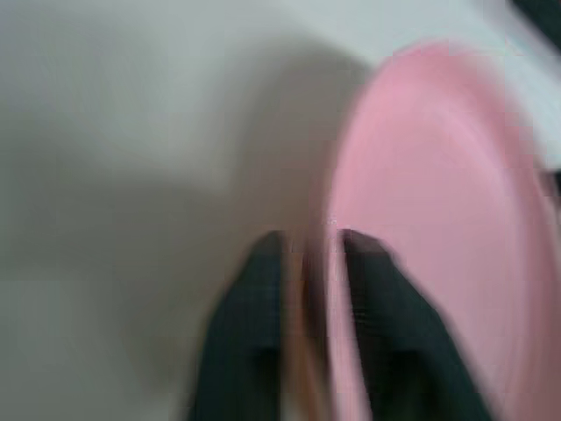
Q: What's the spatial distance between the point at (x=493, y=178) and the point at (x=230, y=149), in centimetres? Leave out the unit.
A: 15.4
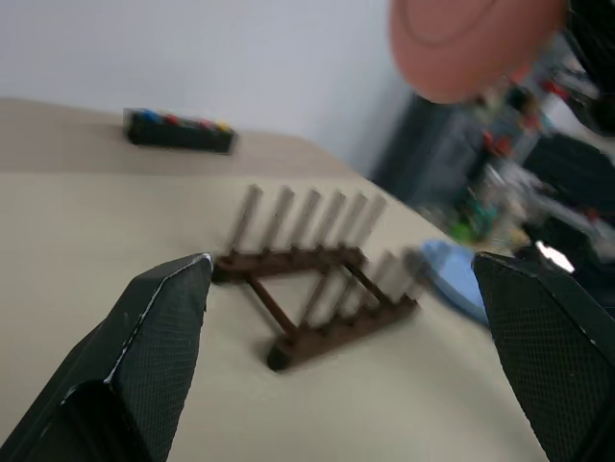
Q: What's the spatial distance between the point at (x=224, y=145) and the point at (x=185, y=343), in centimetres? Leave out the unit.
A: 63.1
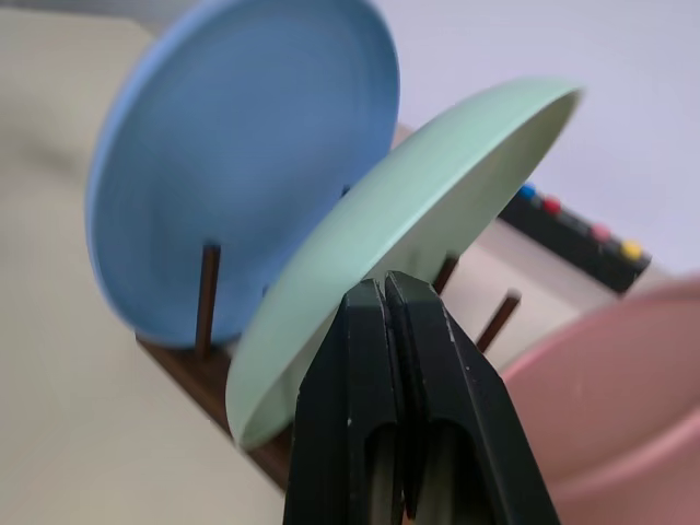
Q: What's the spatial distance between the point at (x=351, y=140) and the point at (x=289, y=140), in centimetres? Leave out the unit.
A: 4.4
